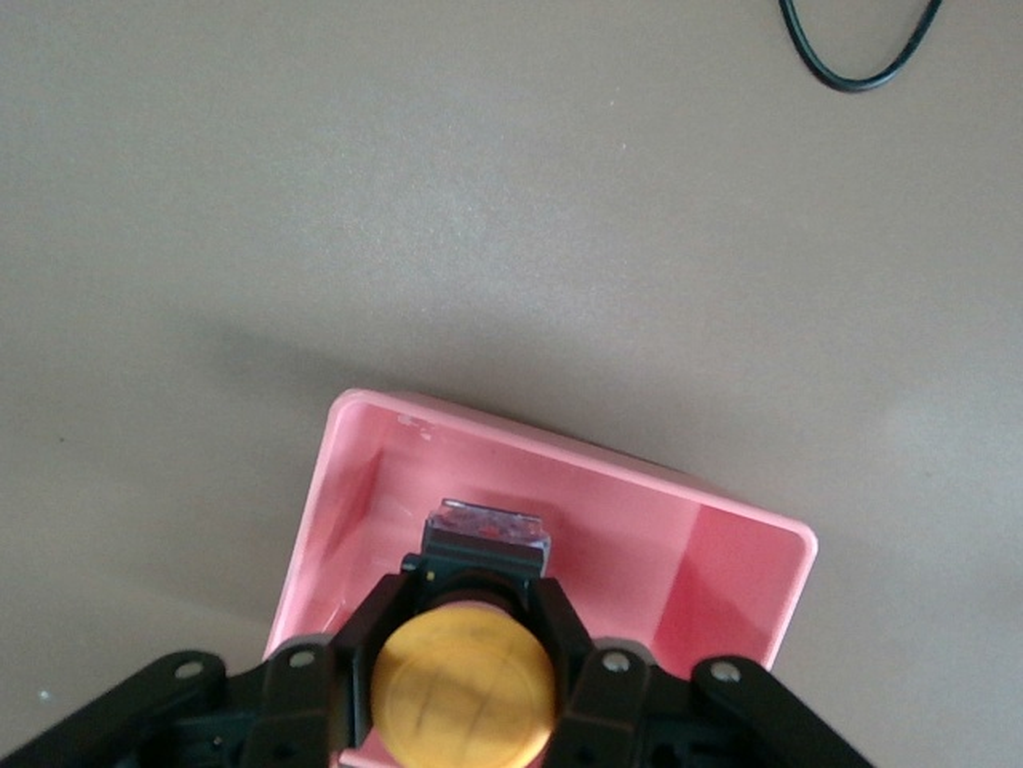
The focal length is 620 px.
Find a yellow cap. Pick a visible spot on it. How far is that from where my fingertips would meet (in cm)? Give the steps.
Where the fingertips would meet: at (474, 612), depth ≈ 16.4 cm
Yellow cap: at (464, 679), depth ≈ 12.4 cm
Ahead = object depth - fingertip depth = 12.4 - 16.4 = -4.0 cm
Right of the fingertips ≈ 0.0 cm
Down from the fingertips ≈ -0.1 cm
Straight-line distance = √(ahead² + right² + down²) = √((-4.0)² + 0.0² + (-0.1)²) = 4.0 cm
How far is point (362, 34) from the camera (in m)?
0.223
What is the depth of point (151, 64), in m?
0.222
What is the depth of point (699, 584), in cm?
23.1
